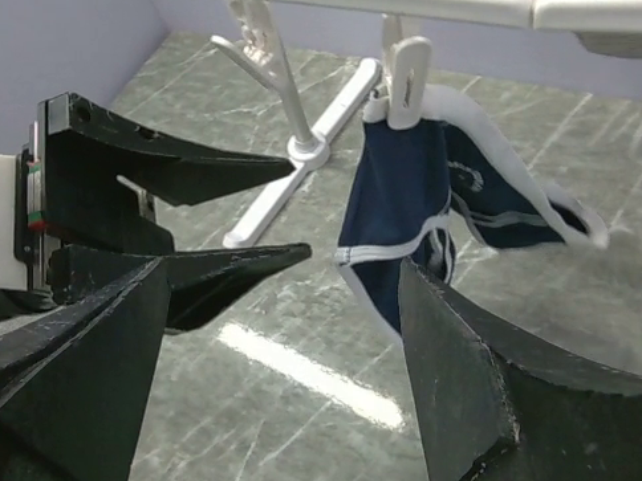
What distance is the single white clip at (406,78) from the camera at? Use centimetres. -> 21.1 centimeters.
Estimate the distance that separates the single white clip at (406,78) and the surface at (226,138). Use centimetres. -> 65.3 centimeters.
How far away does the surface at (226,138) sit from the point where this was shot? Use centimetres. -> 82.9 centimeters.
The surface at (319,176): less than 100 centimeters from camera? Yes or no? -> Yes.
The surface at (560,137) or the underwear at (410,198): which one is farther away from the camera? -> The surface at (560,137).
Which is further off, the surface at (442,464) or the surface at (373,52)? -> The surface at (373,52).
